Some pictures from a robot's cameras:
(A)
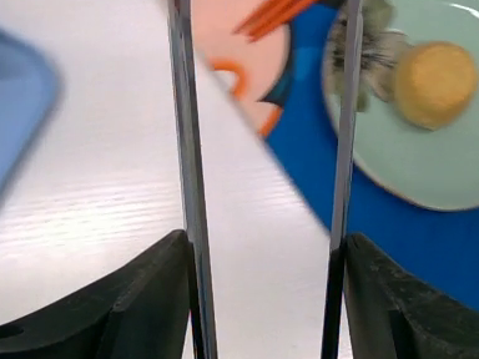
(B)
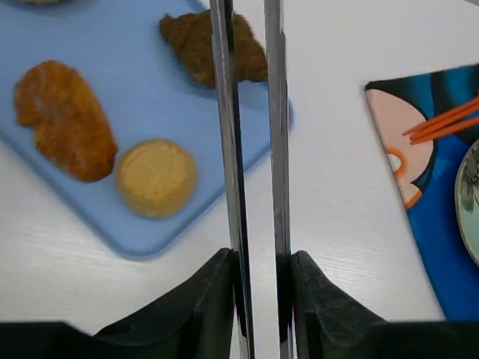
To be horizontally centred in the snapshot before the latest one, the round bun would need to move left.
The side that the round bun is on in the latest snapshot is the left.
